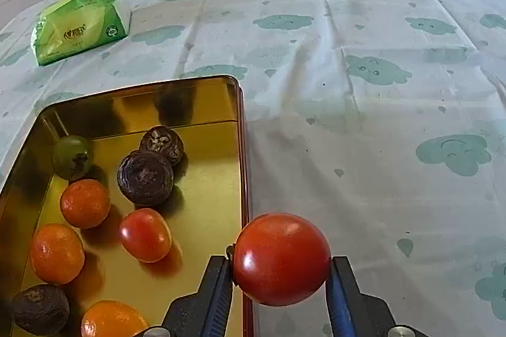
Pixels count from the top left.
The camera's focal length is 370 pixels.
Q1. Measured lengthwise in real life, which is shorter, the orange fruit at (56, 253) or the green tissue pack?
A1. orange fruit

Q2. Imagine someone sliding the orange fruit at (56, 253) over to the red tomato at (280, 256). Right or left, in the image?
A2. right

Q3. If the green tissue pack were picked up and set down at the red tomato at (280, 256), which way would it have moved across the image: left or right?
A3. right

